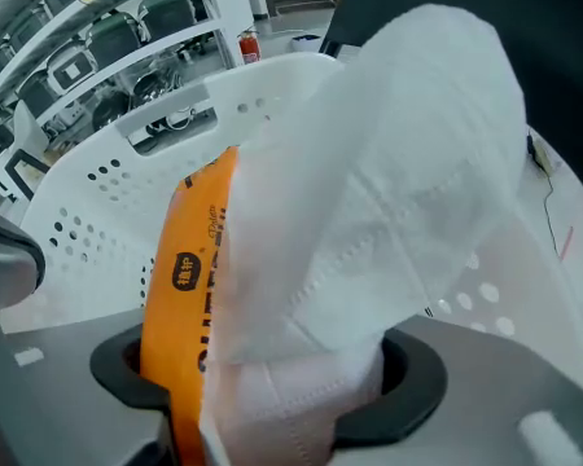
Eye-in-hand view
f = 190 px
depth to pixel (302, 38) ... 47.2 in
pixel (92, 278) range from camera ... 4.9 in
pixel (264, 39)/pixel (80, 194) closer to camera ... pixel (80, 194)
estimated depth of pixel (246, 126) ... 5.6 in
